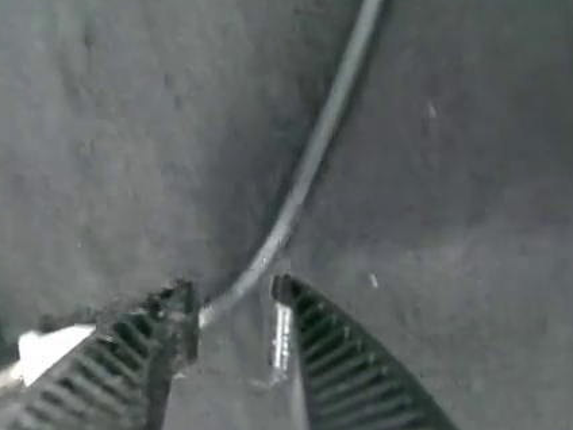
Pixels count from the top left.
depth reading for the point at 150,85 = 11.2 cm
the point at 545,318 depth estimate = 14.5 cm
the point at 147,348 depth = 10.6 cm
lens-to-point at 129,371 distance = 10.0 cm
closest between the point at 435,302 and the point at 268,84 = The point at 268,84
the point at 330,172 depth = 12.3 cm
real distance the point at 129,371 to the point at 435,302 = 7.2 cm
